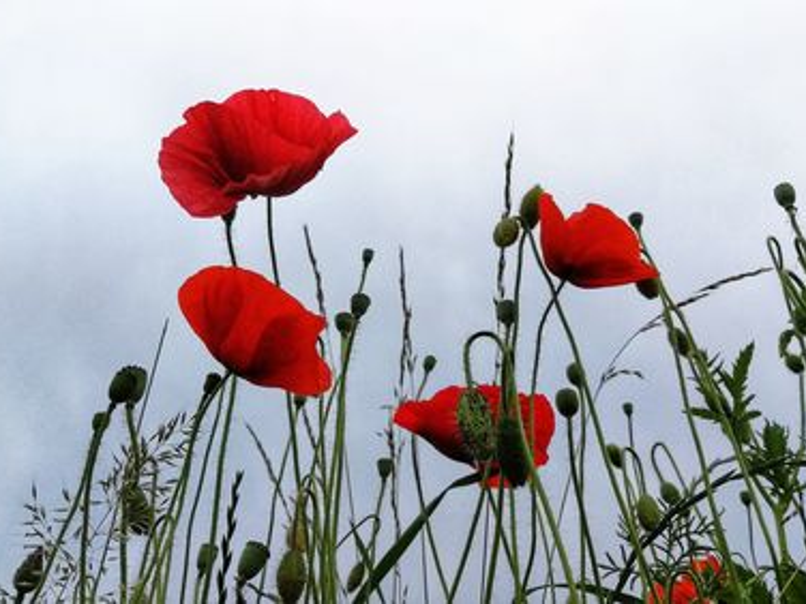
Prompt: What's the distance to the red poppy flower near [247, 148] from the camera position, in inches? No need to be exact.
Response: 23 in

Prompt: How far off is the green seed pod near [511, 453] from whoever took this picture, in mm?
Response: 477 mm

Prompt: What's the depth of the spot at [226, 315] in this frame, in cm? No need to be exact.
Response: 54 cm

